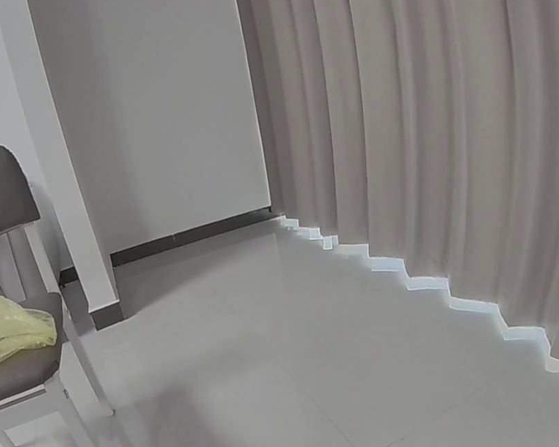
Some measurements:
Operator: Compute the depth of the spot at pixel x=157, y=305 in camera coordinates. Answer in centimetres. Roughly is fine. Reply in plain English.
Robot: The depth of the spot at pixel x=157, y=305 is 148 centimetres.
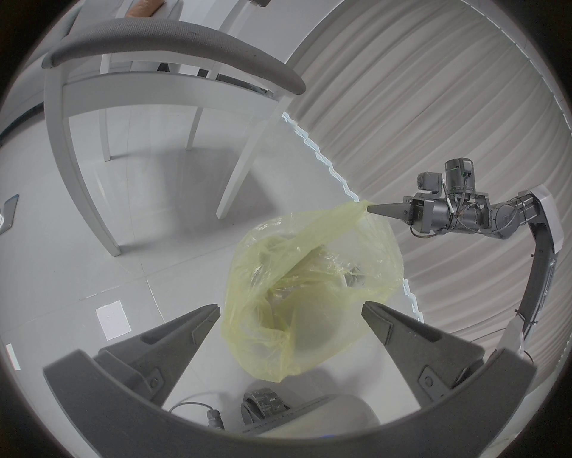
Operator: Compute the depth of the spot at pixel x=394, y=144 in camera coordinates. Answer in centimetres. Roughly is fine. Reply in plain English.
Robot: The depth of the spot at pixel x=394, y=144 is 100 centimetres.
